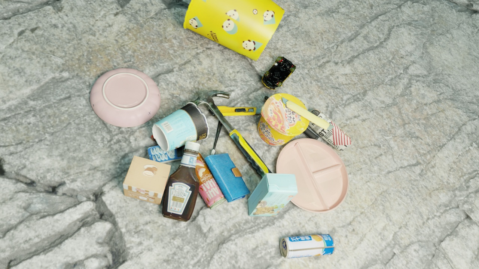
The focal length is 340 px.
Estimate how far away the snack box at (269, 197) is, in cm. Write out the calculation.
Opposite edges: (250, 194), (296, 194)
Real span parallel to the image plane ~ 11.6 cm
Span in the image = 296 - 250 = 46 px
Distance = focal length * real span / span in the image = 340 * 11.6 / 46 = 85.7 cm
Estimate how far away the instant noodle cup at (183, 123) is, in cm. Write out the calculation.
Opposite edges: (157, 144), (204, 115)
Real span parallel to the image plane ~ 14.6 cm
Span in the image = sqrt((204 - 157)**2 + (144 - 115)**2) = 55 px
Distance = focal length * real span / span in the image = 340 * 14.6 / 55 = 90.3 cm
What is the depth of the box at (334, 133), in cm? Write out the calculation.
Opposite edges: (309, 110), (348, 146)
Real span parallel to the image plane ~ 16.6 cm
Span in the image = sqrt((348 - 309)**2 + (146 - 110)**2) = 53 px
Distance = focal length * real span / span in the image = 340 * 16.6 / 53 = 106.5 cm
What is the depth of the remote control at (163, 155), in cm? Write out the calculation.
Opposite edges: (147, 153), (182, 155)
Real span parallel to the image plane ~ 9.4 cm
Span in the image = sqrt((182 - 147)**2 + (155 - 153)**2) = 35 px
Distance = focal length * real span / span in the image = 340 * 9.4 / 35 = 91.3 cm
